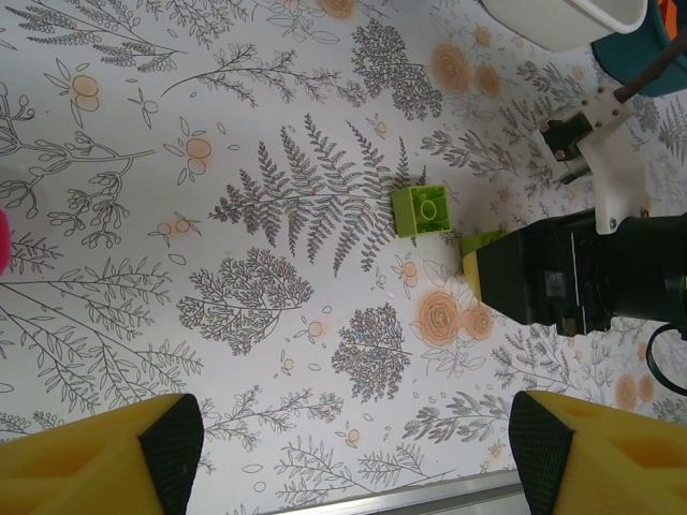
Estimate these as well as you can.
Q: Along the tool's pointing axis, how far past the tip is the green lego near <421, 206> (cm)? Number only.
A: 19.1
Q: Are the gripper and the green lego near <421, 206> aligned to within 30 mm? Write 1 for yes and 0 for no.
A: 0
